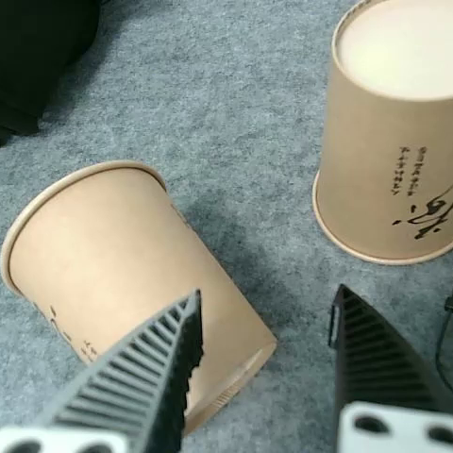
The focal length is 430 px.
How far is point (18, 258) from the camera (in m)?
0.16
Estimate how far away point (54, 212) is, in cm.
15.3
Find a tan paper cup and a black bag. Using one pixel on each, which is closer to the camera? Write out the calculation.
Tan paper cup: at (102, 252), depth: about 15.0 cm
Black bag: at (9, 47), depth: about 25.2 cm
Comparison: 15.0 < 25.2
Closer to the camera: tan paper cup
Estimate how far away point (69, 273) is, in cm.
14.8
